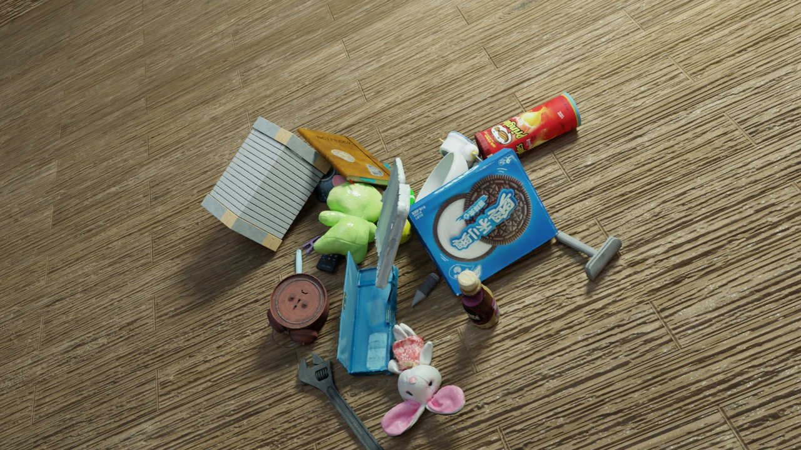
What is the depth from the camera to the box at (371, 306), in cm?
113.1
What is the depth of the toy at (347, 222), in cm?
124.6
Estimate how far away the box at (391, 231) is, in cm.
111.5
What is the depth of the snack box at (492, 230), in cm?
111.1
